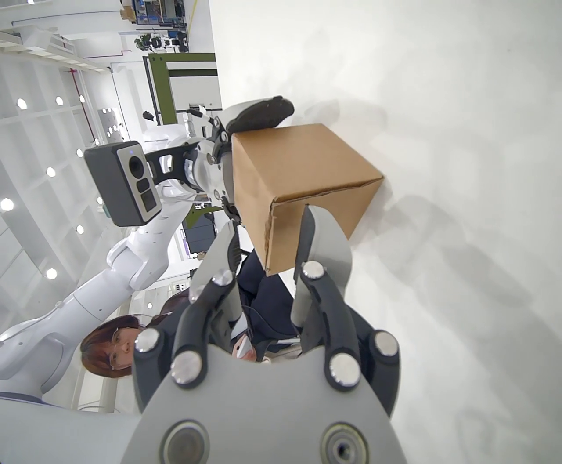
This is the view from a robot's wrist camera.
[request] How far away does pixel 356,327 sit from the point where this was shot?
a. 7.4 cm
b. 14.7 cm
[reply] a
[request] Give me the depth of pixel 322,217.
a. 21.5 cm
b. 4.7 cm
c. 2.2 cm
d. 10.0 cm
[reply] d
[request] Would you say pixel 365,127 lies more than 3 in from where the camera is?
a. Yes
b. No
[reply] a
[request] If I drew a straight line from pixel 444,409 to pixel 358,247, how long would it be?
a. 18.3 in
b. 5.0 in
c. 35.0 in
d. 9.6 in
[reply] b
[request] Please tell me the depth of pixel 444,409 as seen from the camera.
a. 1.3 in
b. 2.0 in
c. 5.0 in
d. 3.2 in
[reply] c
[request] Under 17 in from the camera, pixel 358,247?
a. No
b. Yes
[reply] b
